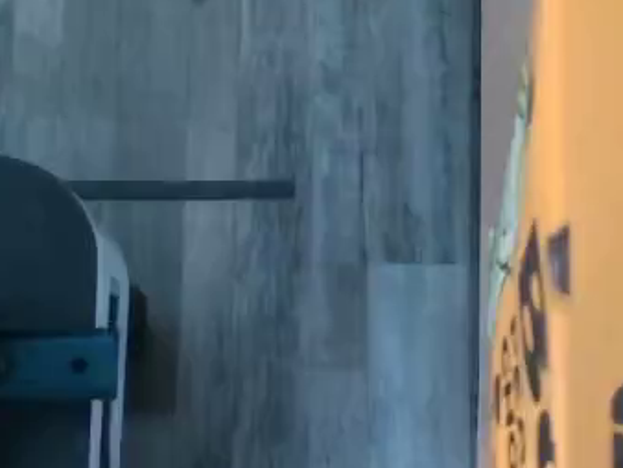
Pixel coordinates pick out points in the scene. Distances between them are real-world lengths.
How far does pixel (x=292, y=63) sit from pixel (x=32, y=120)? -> ~0.249 meters
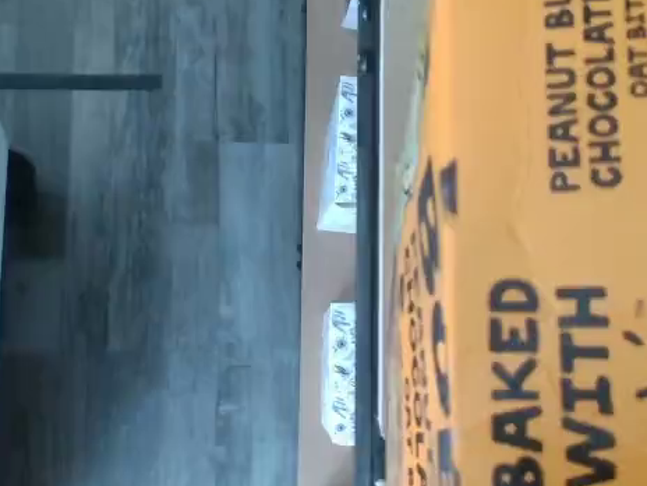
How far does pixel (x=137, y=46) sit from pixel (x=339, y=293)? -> ~0.394 meters
